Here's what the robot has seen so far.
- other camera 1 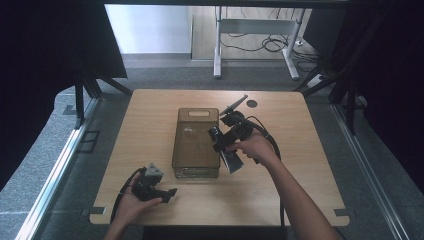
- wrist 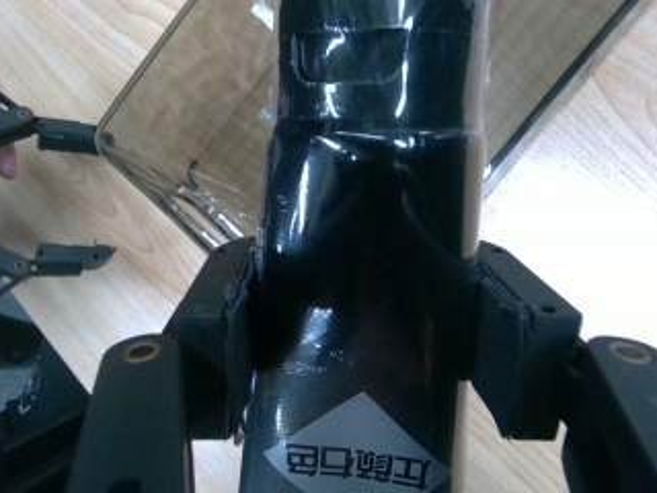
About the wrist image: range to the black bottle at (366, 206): 2.9 inches
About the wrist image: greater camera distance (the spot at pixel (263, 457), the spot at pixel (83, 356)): The spot at pixel (83, 356)
